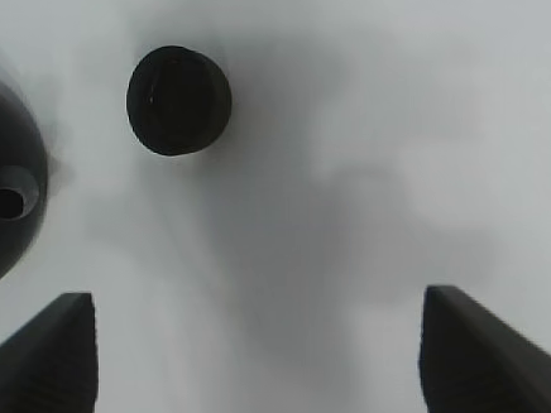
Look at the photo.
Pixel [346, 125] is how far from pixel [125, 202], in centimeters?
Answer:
~13.0 cm
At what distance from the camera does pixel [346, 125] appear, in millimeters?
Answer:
It's roughly 284 mm from the lens.
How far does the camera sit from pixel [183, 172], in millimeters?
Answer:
Looks like 321 mm.
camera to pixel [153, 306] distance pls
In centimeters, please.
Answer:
Roughly 33.6 cm.
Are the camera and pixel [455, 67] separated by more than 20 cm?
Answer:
yes
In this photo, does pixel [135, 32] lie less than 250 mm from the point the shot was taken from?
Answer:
no
